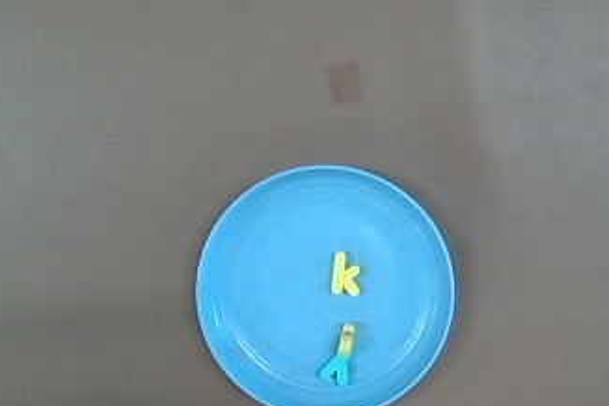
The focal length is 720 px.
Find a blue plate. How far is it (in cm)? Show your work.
Pixel: (257, 291)
Edge pixels: (196, 293), (455, 293)
Size in pixels = 455 - 196 = 259 px
True size ≈ 19.9 cm
Depth = focal length × true size / size in pixels = 720 × 19.9 / 259 = 55.3 cm
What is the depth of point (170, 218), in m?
0.57
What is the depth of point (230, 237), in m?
0.56
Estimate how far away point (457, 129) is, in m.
0.57
